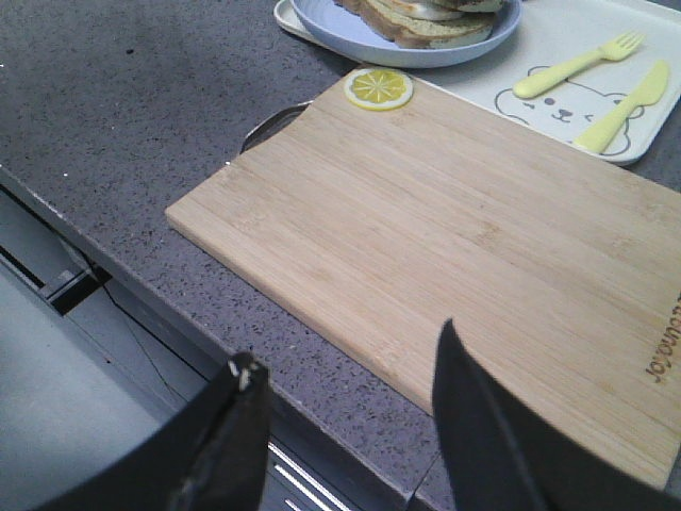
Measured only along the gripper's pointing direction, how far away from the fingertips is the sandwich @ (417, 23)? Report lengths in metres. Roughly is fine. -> 0.42 m
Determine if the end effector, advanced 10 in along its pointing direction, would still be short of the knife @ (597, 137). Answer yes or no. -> yes
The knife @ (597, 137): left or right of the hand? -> right
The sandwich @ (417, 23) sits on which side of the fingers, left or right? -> right
